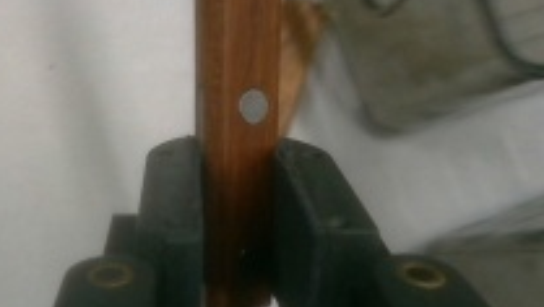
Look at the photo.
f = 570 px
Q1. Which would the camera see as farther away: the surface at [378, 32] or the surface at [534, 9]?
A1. surface at [534, 9]

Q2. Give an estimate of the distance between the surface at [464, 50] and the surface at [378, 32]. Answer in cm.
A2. 3.8

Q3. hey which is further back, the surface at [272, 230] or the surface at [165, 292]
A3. surface at [272, 230]

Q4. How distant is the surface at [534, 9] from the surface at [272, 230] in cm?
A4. 18.5

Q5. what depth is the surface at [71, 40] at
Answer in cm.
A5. 18.5

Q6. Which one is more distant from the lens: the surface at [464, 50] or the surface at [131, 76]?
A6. surface at [131, 76]

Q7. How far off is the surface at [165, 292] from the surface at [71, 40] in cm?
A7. 14.0

